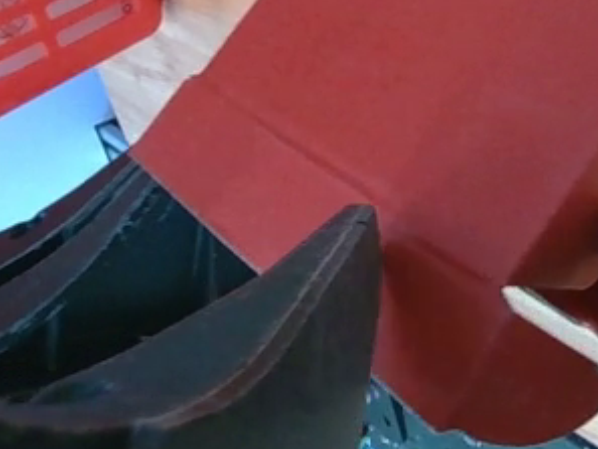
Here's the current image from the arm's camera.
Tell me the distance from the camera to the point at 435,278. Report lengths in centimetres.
14.9
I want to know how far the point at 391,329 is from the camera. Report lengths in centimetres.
15.1
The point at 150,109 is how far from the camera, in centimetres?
60.5
